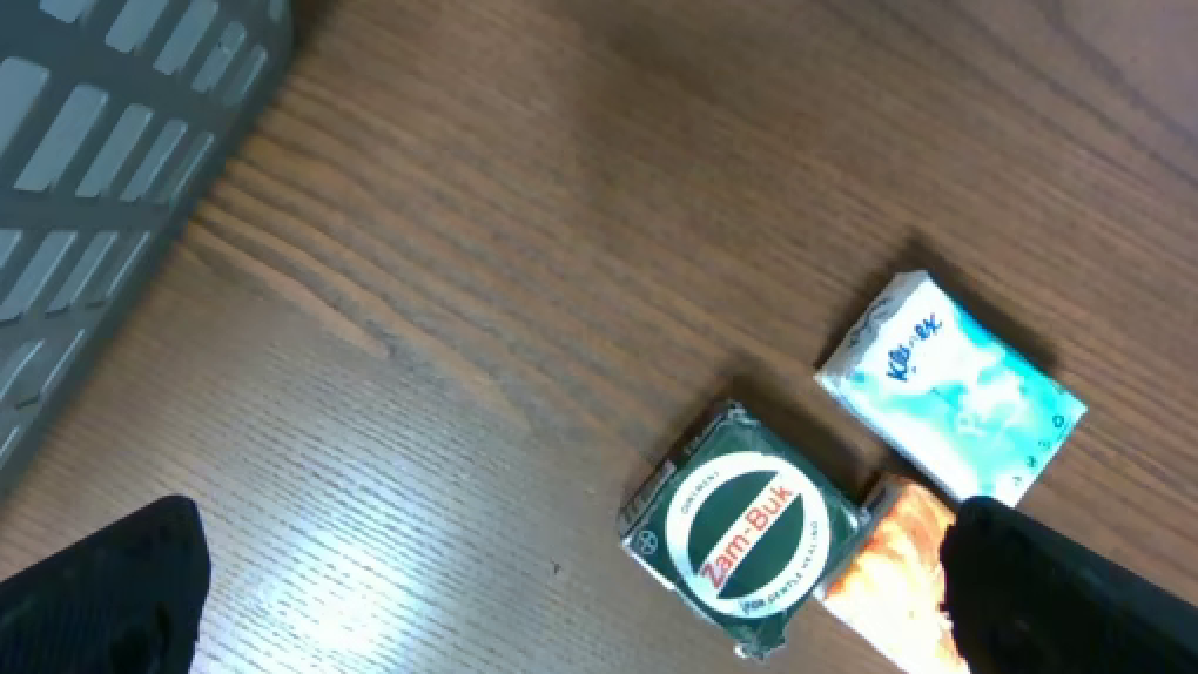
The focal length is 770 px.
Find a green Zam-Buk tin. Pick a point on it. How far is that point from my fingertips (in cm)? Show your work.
Where the fingertips would meet: at (561, 544), depth ≈ 9.5 cm
Green Zam-Buk tin: at (738, 522), depth ≈ 26.0 cm
Ahead = object depth - fingertip depth = 26.0 - 9.5 = 16.5 cm
Right of the fingertips ≈ 5.9 cm
Down from the fingertips ≈ 5.1 cm
Total distance = sqrt(ahead^2 + right^2 + down^2) = sqrt(16.5^2 + 5.9^2 + 5.1^2) = 18.3 cm
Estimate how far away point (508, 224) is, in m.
0.29
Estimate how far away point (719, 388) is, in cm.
28.7
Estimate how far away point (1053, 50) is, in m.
0.29
